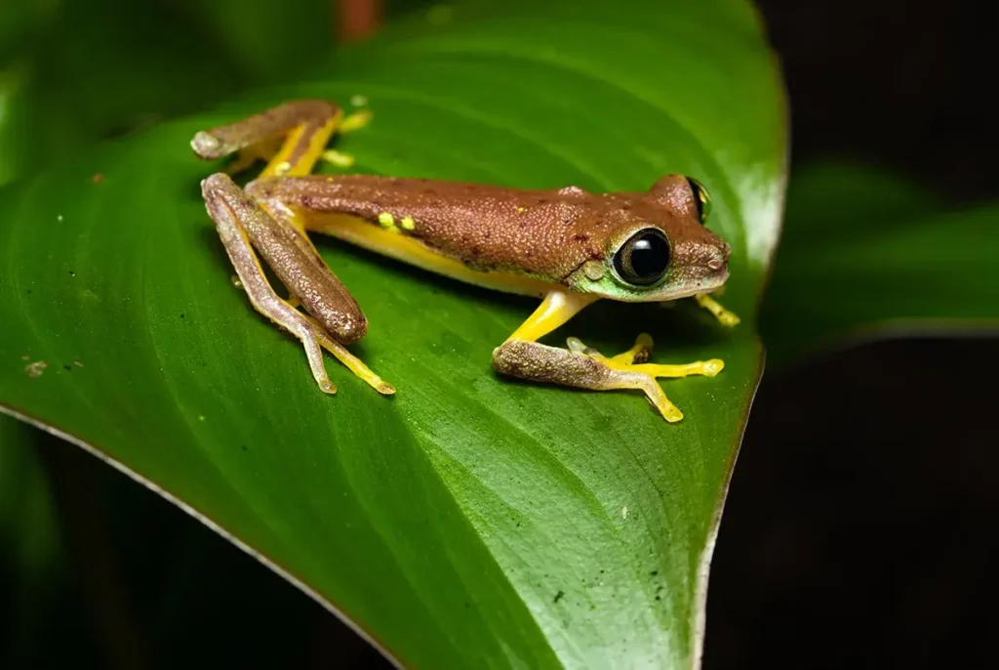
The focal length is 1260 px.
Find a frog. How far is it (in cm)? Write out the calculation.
Pixel: (459, 246)
Opposite edges: (203, 198), (739, 322)
Size in pixels = √((739 − 203)² + (322 − 198)²) = 550 px
Physical size ≈ 4.3 cm
Distance = focal length × physical size ÷ size in pixels = 1260 × 4.3 ÷ 550 = 9.9 cm
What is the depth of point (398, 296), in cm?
9.8
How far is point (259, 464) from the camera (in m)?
0.08
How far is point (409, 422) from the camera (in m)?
0.09
